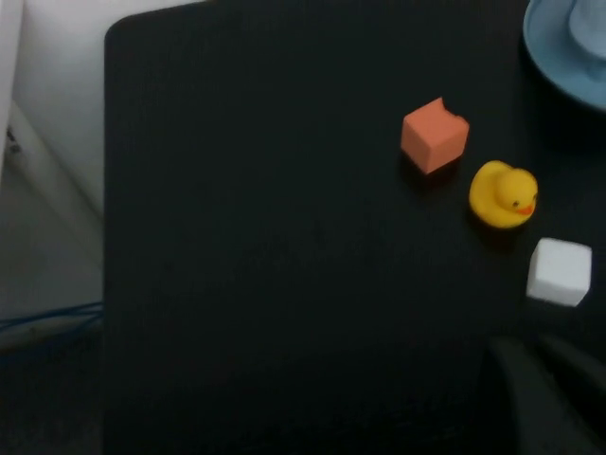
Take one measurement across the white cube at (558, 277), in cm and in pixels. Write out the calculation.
True size ≈ 4.5 cm
Endpoints: (554, 303), (566, 241)
Apparent size = √((566 − 554)² + (303 − 241)²) = 63 px
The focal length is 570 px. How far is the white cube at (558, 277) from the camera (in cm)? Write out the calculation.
Depth = focal length × true size ÷ apparent size = 570 × 4.5 ÷ 63 = 40.7 cm
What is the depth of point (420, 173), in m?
0.488
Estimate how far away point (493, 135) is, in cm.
50.3
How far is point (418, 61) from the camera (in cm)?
55.9
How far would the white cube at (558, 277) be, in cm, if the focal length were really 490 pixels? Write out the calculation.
Depth = focal length × true size ÷ apparent size = 490 × 4.5 ÷ 63 = 35.0 cm
